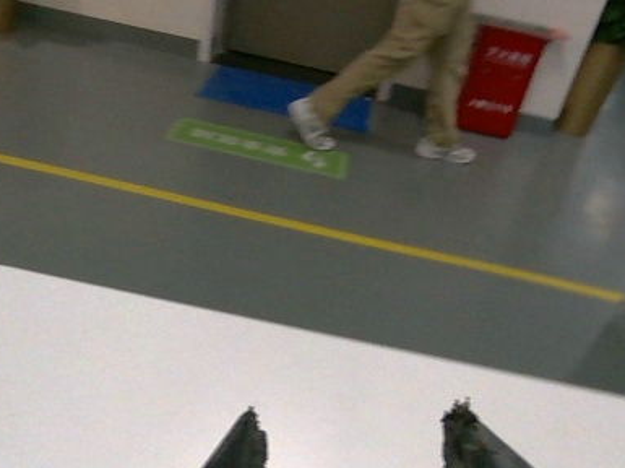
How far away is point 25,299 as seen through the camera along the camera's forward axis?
546 mm

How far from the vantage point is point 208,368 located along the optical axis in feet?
1.675

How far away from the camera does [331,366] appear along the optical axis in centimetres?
54.2

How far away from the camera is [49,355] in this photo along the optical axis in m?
0.490

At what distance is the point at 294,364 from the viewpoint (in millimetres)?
535
